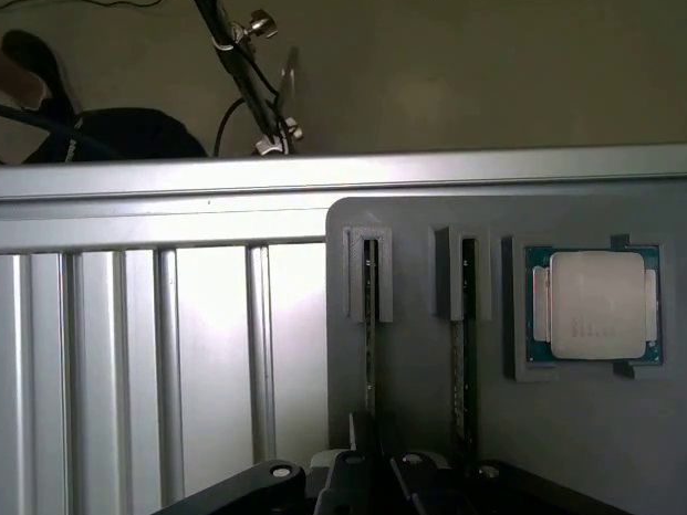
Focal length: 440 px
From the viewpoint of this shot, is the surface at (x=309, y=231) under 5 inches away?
No

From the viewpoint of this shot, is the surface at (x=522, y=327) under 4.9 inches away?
No

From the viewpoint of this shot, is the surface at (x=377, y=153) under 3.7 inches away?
No

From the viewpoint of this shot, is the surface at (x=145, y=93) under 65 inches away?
Yes

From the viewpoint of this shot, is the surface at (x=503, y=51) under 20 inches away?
No

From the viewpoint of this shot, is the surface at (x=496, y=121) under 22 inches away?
No

